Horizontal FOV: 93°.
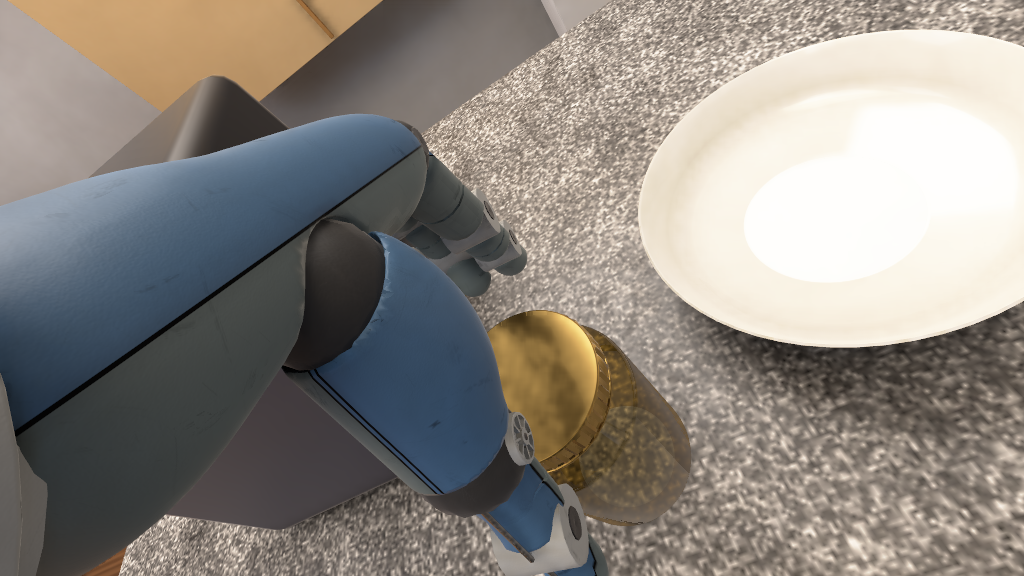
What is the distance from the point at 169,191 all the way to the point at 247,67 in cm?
143.8

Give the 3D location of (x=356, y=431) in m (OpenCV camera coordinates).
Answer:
(-0.041, 0.038, 0.128)

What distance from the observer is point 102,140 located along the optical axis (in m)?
1.678

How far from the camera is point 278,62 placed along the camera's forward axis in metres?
1.264

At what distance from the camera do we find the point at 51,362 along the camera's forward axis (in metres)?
0.063

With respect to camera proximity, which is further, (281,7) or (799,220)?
(281,7)

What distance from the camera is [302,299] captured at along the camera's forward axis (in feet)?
0.336

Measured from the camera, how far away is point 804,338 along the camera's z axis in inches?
12.04

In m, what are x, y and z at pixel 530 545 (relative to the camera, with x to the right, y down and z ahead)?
(0.007, 0.092, 0.173)

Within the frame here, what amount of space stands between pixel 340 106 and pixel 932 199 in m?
1.794

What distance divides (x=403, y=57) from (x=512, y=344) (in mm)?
1678

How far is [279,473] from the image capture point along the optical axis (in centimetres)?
39.1

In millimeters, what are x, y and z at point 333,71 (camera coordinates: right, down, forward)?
(-613, -743, 1663)

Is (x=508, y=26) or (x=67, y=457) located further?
(x=508, y=26)

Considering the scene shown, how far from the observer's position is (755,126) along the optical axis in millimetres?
423

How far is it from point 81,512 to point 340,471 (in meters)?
0.373

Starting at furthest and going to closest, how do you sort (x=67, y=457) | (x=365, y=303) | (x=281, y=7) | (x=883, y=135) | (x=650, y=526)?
1. (x=281, y=7)
2. (x=883, y=135)
3. (x=650, y=526)
4. (x=365, y=303)
5. (x=67, y=457)

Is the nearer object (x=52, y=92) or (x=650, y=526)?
(x=650, y=526)

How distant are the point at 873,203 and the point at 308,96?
1782mm

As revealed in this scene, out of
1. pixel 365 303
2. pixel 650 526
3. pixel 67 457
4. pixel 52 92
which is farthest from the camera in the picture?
pixel 52 92

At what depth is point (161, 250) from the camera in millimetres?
78

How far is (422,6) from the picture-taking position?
1.569 meters

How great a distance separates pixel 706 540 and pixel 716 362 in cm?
12.2
